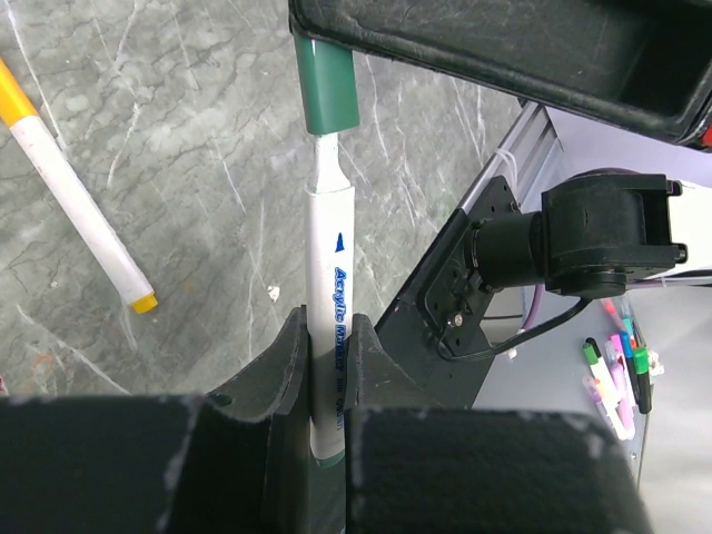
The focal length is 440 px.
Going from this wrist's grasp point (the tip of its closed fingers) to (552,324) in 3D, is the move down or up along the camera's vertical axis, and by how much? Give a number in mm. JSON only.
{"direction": "down", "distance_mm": 25}

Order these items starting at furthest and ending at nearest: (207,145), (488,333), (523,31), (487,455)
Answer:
(488,333) → (207,145) → (523,31) → (487,455)

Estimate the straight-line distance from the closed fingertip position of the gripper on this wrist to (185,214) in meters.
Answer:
0.12

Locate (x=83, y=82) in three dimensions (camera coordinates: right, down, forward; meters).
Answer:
(-0.125, -0.087, 0.199)

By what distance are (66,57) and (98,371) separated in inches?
5.61

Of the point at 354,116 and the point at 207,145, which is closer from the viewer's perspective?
the point at 354,116

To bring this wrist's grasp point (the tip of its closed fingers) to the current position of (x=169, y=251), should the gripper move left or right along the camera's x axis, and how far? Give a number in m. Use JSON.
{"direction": "left", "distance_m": 0.087}

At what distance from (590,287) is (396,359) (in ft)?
0.47

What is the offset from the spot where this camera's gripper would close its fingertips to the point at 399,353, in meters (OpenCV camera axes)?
(0.039, 0.044, 0.172)

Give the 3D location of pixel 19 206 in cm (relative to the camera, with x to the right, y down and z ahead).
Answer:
(-13.8, -2.6, 17.7)

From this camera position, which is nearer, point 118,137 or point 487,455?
point 487,455

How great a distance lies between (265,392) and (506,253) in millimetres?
314

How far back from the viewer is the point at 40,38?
0.624ft

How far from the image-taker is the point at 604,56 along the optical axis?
0.286 feet

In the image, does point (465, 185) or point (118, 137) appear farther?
point (465, 185)

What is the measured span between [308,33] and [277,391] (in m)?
0.07

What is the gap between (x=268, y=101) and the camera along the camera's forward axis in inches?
10.66

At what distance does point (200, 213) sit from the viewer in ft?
0.76

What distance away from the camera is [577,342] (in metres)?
0.56

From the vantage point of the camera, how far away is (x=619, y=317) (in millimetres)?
653

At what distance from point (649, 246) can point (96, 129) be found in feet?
1.08

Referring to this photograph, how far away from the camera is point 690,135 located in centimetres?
8.5

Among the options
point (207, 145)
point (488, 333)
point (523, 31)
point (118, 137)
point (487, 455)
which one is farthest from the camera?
point (488, 333)

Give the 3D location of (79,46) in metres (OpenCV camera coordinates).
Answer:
(-0.128, -0.104, 0.200)

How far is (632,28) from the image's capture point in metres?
0.09

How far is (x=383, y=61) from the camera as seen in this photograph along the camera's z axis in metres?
0.35

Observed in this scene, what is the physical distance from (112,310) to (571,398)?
0.51 metres
